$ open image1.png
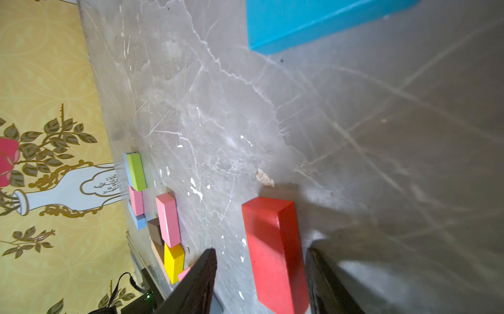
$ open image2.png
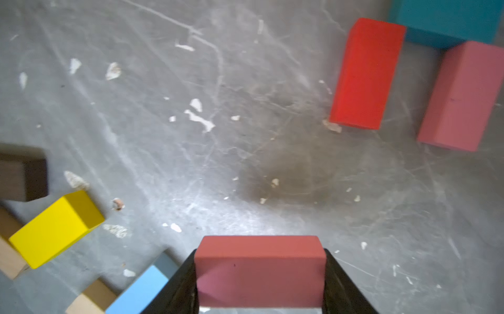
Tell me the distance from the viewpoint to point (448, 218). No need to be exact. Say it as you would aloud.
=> fourteen centimetres
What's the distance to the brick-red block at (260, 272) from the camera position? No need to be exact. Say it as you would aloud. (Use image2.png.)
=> seven centimetres
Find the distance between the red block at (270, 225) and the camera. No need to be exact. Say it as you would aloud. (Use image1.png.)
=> nine centimetres
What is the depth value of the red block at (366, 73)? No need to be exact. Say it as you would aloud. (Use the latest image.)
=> eleven centimetres
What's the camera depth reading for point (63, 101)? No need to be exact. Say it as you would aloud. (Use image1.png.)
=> forty-eight centimetres
